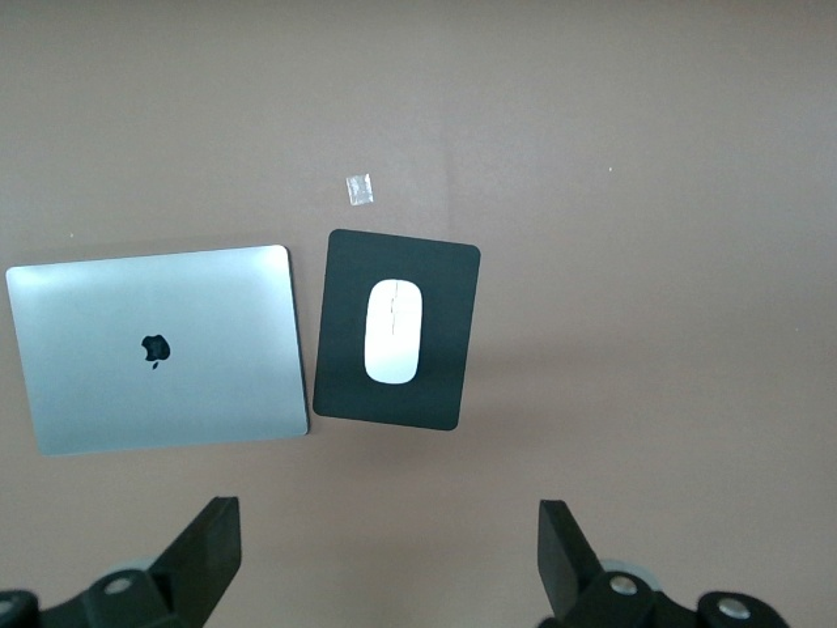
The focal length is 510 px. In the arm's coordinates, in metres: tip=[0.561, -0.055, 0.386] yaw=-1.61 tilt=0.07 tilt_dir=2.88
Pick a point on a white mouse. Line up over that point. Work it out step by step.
White mouse: pixel (394, 310)
Spot straight below the gripper: (418, 322)
Error right in the picture ~ -0.026 m
Error up in the picture ~ 0.013 m
Picture right, in the arm's axes = (cos(yaw), sin(yaw)) = (cos(-1.61), sin(-1.61)) = (-0.039, -0.999)
Picture up, in the arm's axes = (-sin(yaw), cos(yaw)) = (0.999, -0.039)
Move = error right * picture right + error up * picture up = -0.026 * (-0.039, -0.999) + 0.013 * (0.999, -0.039) = (0.014, 0.025) m
Target = tip + move = (0.561, -0.055) + (0.014, 0.025) = (0.575, -0.030) m
Distance to move = sqrt(0.014**2 + 0.025**2) = 0.029 m
Already lined up (within 0.02 m)? 0.029 >= 0.02, so no
